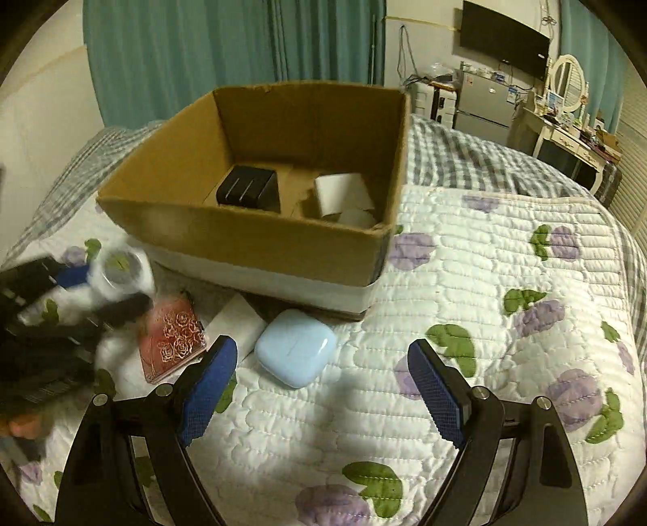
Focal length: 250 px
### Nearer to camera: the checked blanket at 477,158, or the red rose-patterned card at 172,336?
the red rose-patterned card

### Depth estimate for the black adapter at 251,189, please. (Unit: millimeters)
173 millimeters

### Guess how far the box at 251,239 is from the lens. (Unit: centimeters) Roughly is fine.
11 centimeters

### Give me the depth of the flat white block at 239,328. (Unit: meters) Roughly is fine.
0.17 meters

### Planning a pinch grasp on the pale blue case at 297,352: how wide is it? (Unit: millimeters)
48 millimeters

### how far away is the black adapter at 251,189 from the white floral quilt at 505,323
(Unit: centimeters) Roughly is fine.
23 centimeters

